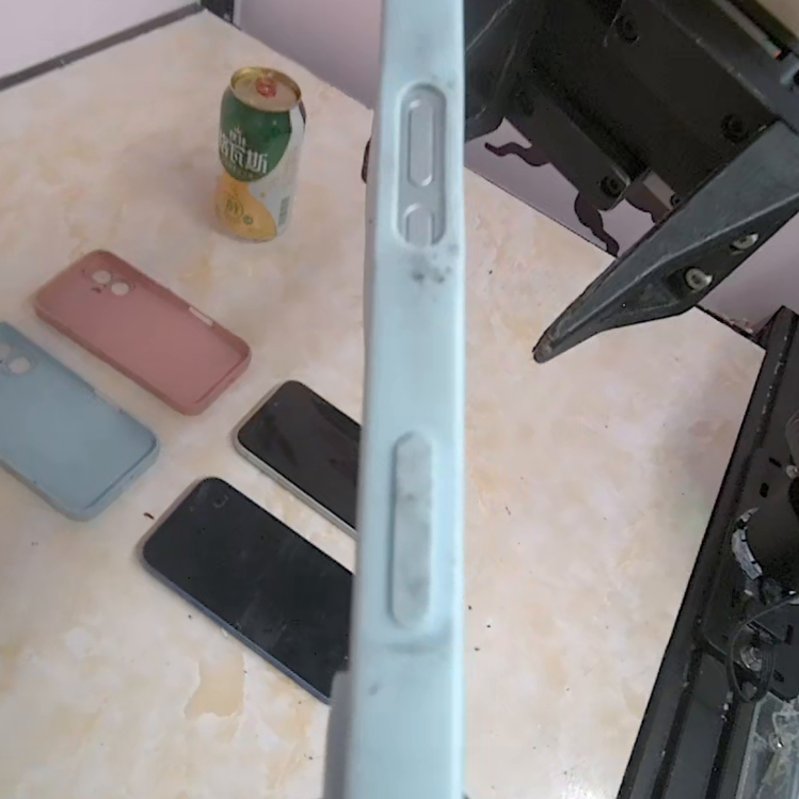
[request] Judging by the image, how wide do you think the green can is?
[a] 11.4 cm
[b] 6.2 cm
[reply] [b]
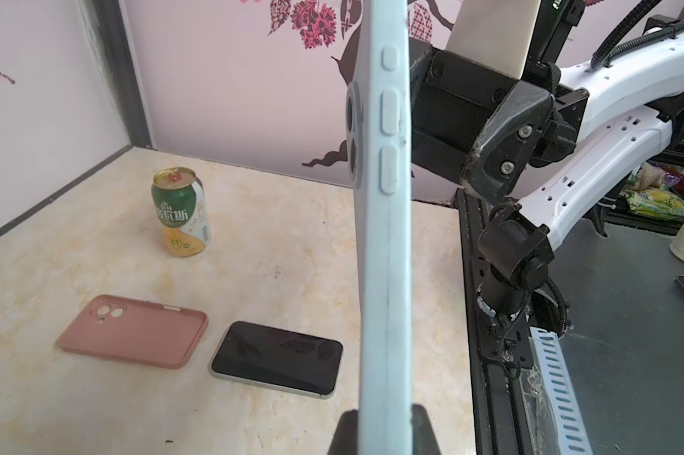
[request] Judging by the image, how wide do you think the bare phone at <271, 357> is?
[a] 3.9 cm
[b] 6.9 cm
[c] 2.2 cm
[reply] [b]
